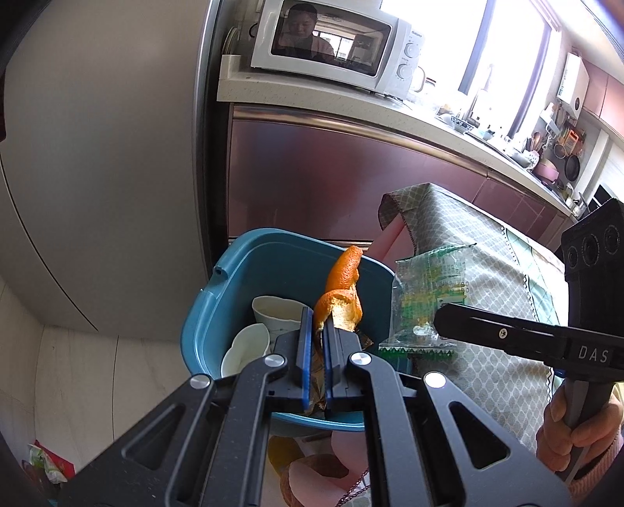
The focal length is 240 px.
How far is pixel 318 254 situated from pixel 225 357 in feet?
0.540

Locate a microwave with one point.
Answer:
(332, 43)

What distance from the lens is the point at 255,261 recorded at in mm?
267

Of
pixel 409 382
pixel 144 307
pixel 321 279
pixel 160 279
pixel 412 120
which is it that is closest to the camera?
pixel 409 382

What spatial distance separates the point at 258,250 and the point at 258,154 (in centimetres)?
24.8

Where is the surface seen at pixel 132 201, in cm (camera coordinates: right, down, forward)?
(-31.6, -8.7, 32.2)

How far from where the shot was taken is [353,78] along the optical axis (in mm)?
494

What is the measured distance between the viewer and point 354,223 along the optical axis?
0.609 metres

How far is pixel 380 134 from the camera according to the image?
1.429ft

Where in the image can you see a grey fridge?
[98,156]

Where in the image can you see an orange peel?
[343,289]

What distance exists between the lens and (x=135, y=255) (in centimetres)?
40.4

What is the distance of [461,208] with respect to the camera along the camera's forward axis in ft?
1.099

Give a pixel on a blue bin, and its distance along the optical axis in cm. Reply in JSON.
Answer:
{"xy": [273, 265], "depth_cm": 28.8}

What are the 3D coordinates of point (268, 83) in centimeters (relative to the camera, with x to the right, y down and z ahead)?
(-7.7, -28.0, 32.2)

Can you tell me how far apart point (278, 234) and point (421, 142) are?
0.415 metres

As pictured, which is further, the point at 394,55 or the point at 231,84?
the point at 394,55

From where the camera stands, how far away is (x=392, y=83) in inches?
20.65

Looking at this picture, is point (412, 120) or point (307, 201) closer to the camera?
point (412, 120)

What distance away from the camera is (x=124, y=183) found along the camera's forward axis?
0.293m

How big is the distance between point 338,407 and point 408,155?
0.537 metres
